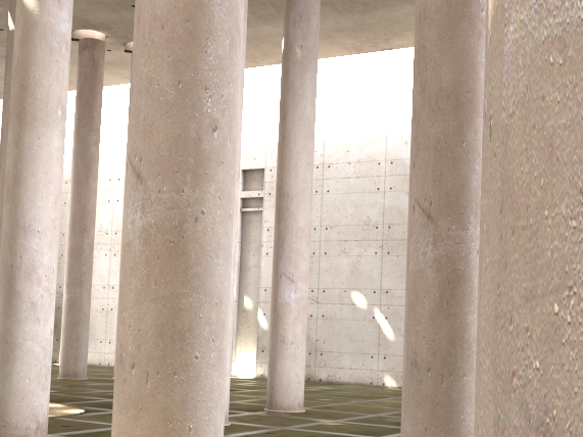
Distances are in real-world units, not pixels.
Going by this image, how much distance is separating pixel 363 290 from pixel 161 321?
77.4ft

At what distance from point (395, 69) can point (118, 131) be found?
38.9 feet

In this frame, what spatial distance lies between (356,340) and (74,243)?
9450 millimetres

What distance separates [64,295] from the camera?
89.3 feet

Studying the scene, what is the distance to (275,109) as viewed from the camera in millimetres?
32208

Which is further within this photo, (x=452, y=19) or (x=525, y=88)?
(x=452, y=19)

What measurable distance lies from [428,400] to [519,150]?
619 cm

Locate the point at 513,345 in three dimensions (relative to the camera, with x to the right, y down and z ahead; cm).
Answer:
(42, 24, 170)

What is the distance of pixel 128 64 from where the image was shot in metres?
31.4

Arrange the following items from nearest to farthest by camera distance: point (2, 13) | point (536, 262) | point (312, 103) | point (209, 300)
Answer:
point (536, 262), point (209, 300), point (312, 103), point (2, 13)

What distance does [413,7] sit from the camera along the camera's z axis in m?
24.6

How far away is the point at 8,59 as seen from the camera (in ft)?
71.7

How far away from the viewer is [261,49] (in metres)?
29.0

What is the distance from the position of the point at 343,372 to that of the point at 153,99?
24.0 meters

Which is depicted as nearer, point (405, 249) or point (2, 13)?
point (2, 13)

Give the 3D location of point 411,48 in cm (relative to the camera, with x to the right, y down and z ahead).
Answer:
(396, -556, 2995)

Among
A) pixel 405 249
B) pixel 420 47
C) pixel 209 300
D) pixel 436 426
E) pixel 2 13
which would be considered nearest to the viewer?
pixel 209 300

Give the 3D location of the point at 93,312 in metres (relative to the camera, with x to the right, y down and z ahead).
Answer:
(-7.72, 3.70, 35.45)

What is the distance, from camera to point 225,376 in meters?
6.49

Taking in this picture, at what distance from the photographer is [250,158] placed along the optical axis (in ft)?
107

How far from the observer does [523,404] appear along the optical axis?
1662mm

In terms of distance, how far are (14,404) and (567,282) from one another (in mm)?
12044
